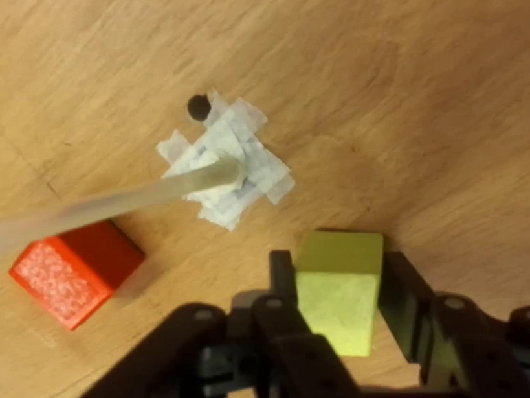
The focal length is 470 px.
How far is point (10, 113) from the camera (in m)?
0.198
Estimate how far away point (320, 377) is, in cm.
9.1
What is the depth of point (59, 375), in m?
0.266
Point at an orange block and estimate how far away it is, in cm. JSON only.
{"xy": [72, 267], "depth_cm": 18.7}
